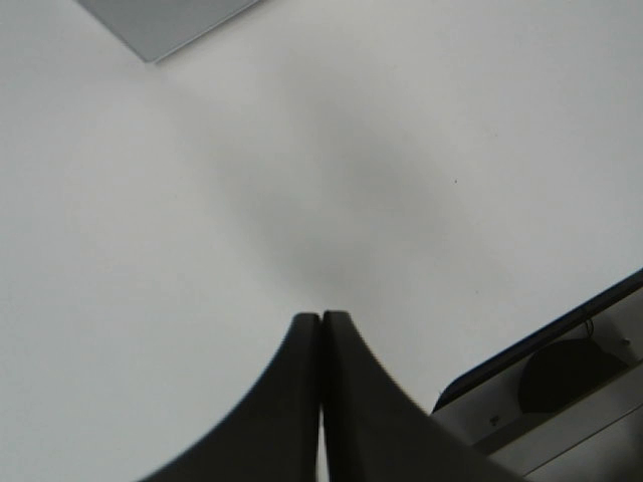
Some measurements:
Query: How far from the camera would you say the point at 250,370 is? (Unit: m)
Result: Its depth is about 0.376 m.
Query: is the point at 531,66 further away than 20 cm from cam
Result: yes
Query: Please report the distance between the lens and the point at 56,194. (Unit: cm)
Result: Around 39.0 cm.
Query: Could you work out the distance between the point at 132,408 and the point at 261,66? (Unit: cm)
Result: It comes to 27.9 cm.
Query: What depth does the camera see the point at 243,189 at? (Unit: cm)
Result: I'd say 38.3 cm.
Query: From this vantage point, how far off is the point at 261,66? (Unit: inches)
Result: The depth is 15.2 in.
